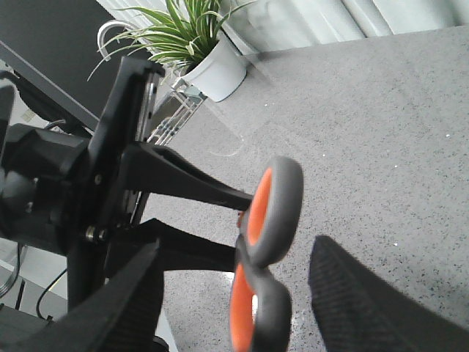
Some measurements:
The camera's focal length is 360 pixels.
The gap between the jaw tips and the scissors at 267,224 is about 0.6 inches.
